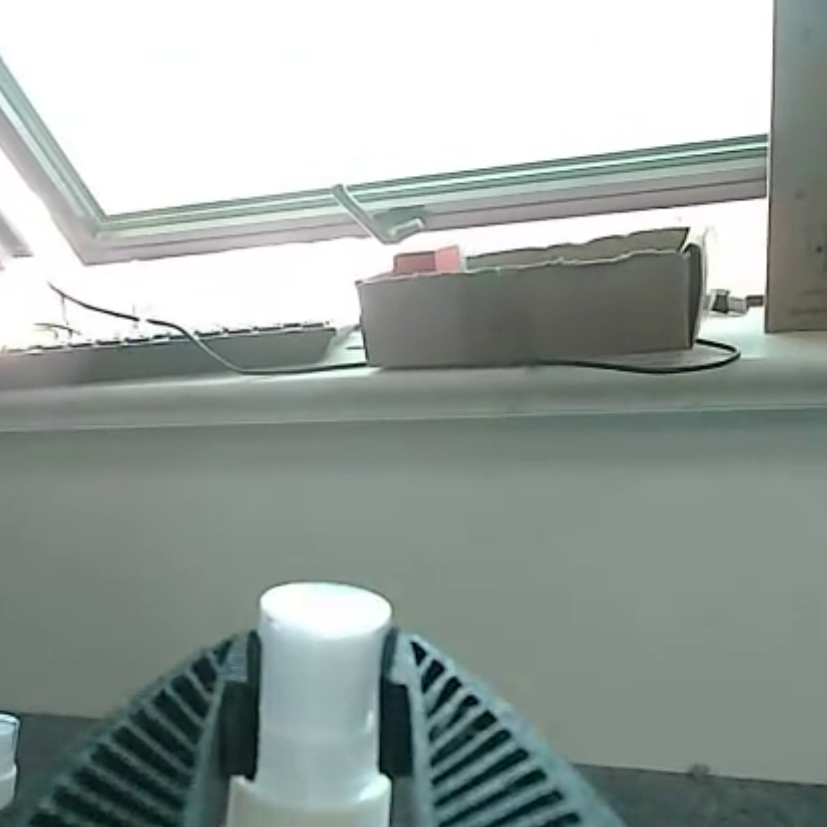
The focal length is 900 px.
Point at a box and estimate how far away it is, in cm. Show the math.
Position in the image: (611, 296)
Edges: (362, 325), (702, 285)
Apparent size = √((702 − 362)² + (325 − 285)²) = 342 px
Real size ≈ 18.1 cm
Distance from the camera = focal length × real size ÷ apparent size = 900 × 18.1 ÷ 342 = 47.6 cm
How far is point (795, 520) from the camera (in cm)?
49.8
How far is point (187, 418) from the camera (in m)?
0.568
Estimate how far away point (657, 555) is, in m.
0.528
